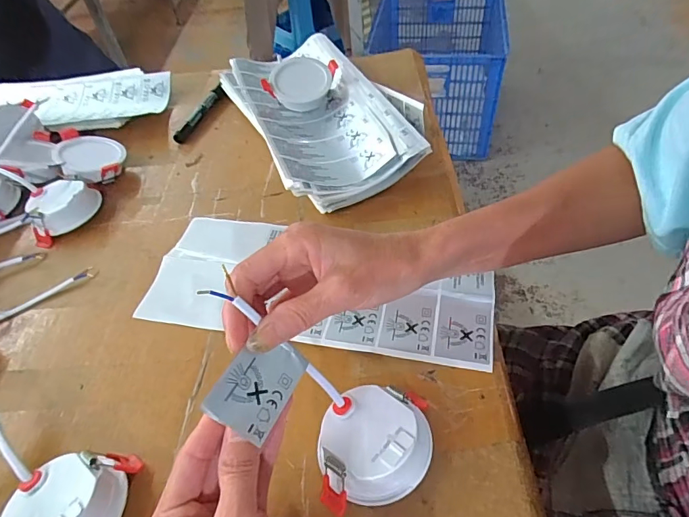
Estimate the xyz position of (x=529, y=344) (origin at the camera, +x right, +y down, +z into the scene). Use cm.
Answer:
(19.0, 8.8, 46.6)

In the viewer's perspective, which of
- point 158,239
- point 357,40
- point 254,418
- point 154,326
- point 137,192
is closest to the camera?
point 254,418

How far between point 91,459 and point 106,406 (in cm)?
6.5

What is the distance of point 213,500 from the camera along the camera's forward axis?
9.43 inches

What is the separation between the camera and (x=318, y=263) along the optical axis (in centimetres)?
26.8

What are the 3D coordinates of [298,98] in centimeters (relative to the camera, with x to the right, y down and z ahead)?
(-5.4, -18.6, 52.9)

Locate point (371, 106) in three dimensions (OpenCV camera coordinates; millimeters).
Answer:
(30, -168, 504)

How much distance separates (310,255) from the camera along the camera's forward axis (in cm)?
26.6

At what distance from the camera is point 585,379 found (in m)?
0.413

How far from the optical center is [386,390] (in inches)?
11.55

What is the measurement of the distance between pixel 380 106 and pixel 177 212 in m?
0.248

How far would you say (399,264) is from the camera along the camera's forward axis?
0.896ft

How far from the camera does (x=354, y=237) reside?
0.275 meters

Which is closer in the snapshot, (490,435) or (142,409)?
(490,435)

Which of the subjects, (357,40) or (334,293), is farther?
(357,40)

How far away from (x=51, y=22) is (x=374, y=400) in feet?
4.535

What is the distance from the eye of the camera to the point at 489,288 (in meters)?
0.364

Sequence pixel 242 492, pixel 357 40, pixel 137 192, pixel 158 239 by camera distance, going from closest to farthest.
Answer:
pixel 242 492
pixel 158 239
pixel 137 192
pixel 357 40

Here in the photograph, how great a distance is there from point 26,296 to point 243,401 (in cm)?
29.3

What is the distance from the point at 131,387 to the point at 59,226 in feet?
0.701

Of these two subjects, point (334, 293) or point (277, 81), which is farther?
point (277, 81)

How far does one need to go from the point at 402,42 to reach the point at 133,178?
2.026 meters

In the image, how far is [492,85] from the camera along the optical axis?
157.3 centimetres
